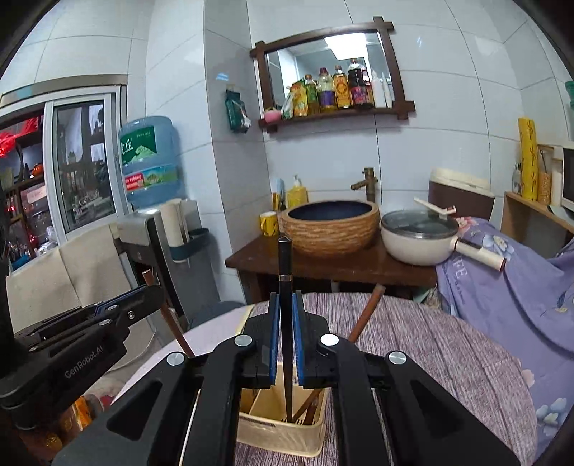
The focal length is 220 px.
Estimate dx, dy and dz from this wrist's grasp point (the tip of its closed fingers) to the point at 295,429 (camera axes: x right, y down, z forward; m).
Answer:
(0.006, 0.128, 0.010)

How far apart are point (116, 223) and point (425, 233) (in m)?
1.253

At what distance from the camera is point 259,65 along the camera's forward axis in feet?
3.013

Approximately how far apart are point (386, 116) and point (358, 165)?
0.285 m

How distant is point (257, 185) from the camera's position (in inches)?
42.82

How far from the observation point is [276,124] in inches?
40.17

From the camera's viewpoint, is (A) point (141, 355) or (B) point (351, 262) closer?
(B) point (351, 262)

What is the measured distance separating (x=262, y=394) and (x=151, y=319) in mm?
1133

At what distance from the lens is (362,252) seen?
77.5cm

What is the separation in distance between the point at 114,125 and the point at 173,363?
127.1cm

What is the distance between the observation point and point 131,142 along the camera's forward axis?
655 mm

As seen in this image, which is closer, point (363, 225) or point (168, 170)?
point (363, 225)

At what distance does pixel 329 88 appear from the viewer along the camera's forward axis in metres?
0.809

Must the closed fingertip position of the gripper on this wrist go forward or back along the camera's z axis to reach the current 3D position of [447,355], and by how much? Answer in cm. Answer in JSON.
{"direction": "forward", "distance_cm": 16.5}

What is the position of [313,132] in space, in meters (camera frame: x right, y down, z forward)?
(0.130, -0.544, 0.999)

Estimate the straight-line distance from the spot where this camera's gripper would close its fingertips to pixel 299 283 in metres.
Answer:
0.919

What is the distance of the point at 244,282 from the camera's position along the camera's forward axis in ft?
3.314

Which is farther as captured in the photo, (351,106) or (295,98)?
(295,98)

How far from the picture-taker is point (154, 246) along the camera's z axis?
29.22 inches

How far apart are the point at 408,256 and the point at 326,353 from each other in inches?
25.28

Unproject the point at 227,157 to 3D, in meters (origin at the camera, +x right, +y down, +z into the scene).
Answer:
(-0.255, -0.363, 0.875)

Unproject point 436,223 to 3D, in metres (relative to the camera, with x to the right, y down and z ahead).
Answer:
(0.485, -0.060, 0.596)

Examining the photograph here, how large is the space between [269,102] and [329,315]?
1056 mm

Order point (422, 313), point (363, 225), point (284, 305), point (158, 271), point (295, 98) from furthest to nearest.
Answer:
1. point (295, 98)
2. point (158, 271)
3. point (363, 225)
4. point (422, 313)
5. point (284, 305)

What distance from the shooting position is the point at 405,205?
94.2 centimetres

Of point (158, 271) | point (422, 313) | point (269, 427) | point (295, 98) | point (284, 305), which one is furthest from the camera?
point (295, 98)

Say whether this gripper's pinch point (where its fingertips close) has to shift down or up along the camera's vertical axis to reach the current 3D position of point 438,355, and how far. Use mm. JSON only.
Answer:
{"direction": "down", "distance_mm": 179}
